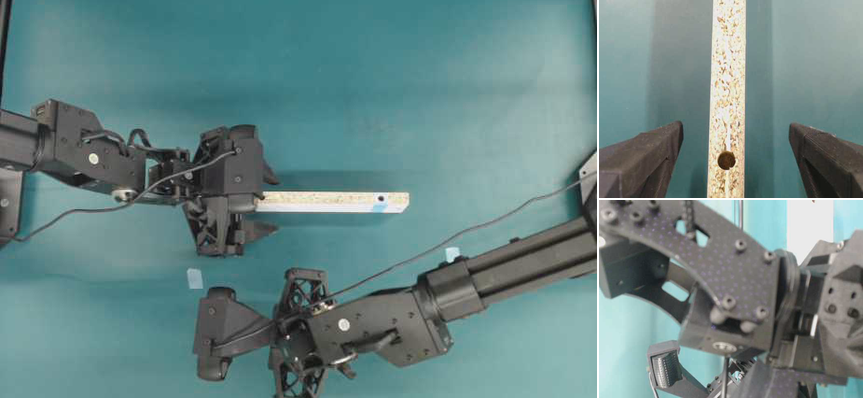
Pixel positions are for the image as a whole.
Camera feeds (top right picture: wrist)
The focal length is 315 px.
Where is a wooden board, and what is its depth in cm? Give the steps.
Pixel: (727, 99)
Opposite edges: (710, 111), (744, 112)
Size in the image = sqrt((744 - 710)^2 + (112 - 111)^2) = 34 px
Physical size ≈ 1.5 cm
Depth = focal length * physical size / size in the image = 315 * 1.5 / 34 = 13.9 cm
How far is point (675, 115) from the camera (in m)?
0.187
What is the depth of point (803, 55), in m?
0.195
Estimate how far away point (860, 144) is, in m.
0.188
